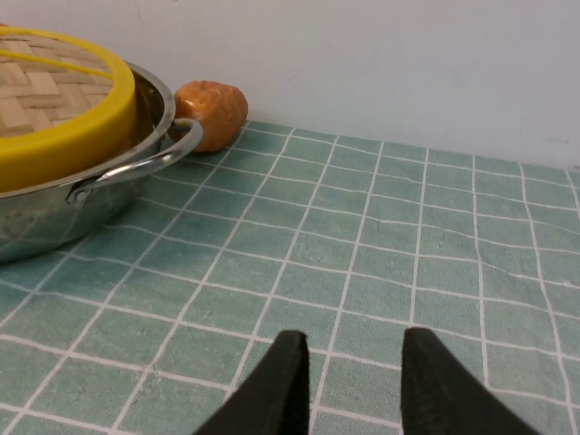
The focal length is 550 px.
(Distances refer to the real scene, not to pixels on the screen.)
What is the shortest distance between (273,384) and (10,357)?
0.947 feet

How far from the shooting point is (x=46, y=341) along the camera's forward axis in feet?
1.109

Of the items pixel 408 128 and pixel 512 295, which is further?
pixel 408 128

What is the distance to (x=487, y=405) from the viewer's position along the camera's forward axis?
3.20 inches

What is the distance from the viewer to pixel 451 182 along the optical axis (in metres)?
0.535

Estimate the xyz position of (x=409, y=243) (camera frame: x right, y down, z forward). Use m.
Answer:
(0.097, 0.021, 0.441)

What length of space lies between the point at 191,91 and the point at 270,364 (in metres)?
0.449

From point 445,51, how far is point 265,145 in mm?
203

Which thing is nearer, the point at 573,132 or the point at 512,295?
the point at 512,295

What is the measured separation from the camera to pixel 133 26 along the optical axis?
0.590m

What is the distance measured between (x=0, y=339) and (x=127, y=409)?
9.6 centimetres

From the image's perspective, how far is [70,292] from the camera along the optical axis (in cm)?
37.4

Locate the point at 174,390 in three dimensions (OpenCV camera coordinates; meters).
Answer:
(-0.064, 0.097, 0.313)

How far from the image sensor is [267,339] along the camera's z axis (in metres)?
0.346

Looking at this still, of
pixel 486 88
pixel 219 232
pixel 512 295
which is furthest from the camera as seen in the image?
pixel 486 88

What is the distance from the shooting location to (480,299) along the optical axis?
1.270 ft

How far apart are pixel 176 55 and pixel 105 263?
28.5cm

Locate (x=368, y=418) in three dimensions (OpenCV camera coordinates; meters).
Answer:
(0.043, 0.111, 0.299)

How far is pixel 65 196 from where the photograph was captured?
354mm

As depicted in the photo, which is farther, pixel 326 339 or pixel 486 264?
pixel 486 264

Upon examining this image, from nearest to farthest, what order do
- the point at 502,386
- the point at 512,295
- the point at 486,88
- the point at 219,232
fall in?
the point at 502,386
the point at 512,295
the point at 219,232
the point at 486,88

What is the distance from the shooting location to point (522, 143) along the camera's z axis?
1.864 ft

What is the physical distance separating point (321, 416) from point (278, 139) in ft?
1.143
